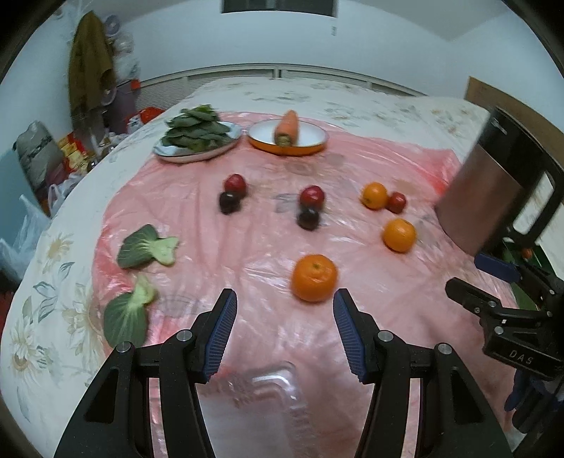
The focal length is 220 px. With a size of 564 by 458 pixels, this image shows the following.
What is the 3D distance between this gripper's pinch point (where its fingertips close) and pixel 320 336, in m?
0.073

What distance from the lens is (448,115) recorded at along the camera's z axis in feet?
2.315

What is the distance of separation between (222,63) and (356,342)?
199.8 cm

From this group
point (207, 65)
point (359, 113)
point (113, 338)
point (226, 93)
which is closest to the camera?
point (113, 338)

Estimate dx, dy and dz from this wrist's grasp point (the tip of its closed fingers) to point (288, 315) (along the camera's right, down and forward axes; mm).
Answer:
(6, 34, 55)

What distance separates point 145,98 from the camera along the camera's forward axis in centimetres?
140.7

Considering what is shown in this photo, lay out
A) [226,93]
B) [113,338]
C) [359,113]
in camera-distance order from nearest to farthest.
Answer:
[113,338]
[359,113]
[226,93]

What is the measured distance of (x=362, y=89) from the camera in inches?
39.52

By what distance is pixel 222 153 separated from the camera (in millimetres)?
367

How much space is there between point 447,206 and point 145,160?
0.581 m

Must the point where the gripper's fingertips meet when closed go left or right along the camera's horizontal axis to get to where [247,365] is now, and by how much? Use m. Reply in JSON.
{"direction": "left", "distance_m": 0.028}

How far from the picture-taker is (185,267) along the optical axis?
205 mm

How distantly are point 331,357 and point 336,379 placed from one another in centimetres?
2.1

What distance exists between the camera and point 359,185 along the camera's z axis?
32.5 cm

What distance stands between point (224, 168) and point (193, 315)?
24.2cm

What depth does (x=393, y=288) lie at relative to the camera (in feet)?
0.665

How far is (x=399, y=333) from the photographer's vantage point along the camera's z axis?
0.549 feet

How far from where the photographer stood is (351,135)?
0.454 meters

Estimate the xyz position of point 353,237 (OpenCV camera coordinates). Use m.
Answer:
(0.084, 0.000, 0.250)

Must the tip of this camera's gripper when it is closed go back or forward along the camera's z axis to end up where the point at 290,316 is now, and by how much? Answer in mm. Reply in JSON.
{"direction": "forward", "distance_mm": 54}

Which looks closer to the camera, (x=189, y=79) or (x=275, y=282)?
(x=275, y=282)

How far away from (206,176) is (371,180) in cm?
26.8

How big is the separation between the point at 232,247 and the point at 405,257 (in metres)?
0.203

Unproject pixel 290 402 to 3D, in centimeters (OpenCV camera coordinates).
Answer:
(0.6, 12.7, 13.2)

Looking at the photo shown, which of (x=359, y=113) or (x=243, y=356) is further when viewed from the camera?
(x=359, y=113)

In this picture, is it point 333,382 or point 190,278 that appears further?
point 190,278

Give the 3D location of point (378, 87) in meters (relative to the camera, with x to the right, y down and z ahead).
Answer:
(0.853, -1.350, 1.458)
